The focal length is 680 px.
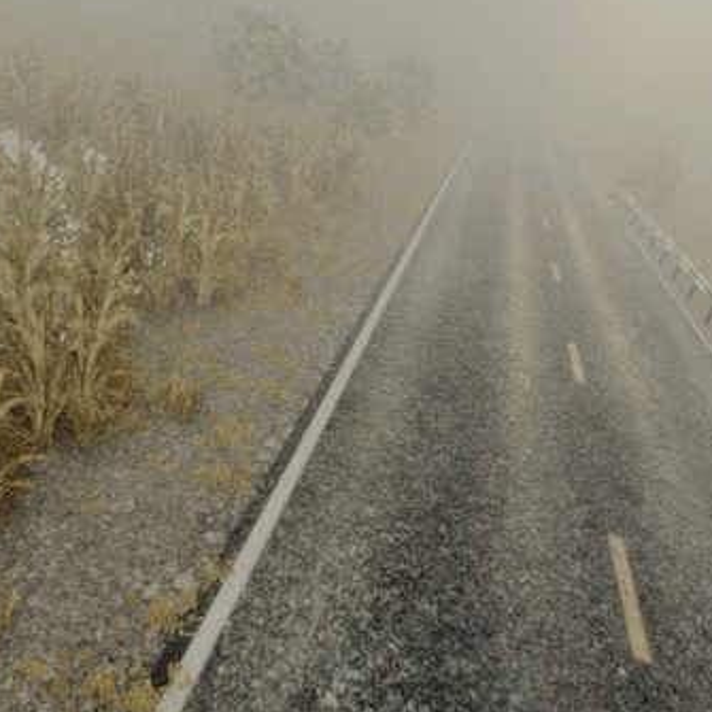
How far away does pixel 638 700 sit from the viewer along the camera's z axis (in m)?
5.74

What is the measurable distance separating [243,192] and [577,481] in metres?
7.29

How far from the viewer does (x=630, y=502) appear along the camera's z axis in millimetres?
8476

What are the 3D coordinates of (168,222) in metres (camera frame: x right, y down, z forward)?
(-2.91, -2.09, 10.51)

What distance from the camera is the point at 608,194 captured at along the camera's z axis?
34516mm

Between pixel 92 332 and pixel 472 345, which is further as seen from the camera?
pixel 472 345

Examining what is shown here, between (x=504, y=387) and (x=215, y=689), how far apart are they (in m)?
6.72

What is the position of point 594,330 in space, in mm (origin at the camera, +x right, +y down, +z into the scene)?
(4905, -548, 14066)

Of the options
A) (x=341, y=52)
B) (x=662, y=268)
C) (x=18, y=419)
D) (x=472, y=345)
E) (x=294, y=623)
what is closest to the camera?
(x=294, y=623)

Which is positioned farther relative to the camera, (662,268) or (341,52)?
(341,52)

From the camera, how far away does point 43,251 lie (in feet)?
31.8

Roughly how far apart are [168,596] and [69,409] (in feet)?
7.40

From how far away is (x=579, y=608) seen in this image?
257 inches

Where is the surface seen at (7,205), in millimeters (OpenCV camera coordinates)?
(-6504, -2830, 12586)

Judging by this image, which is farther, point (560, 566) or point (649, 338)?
point (649, 338)

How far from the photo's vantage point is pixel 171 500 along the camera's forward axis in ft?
22.0

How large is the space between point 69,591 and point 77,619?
283 mm

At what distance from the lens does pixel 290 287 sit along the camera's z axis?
12113 millimetres

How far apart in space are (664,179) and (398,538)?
30687 millimetres

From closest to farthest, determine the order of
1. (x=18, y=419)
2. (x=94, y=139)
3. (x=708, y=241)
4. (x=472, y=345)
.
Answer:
(x=18, y=419)
(x=472, y=345)
(x=94, y=139)
(x=708, y=241)

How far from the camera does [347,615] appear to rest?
5.77 meters

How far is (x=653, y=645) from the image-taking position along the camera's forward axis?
6.37 meters
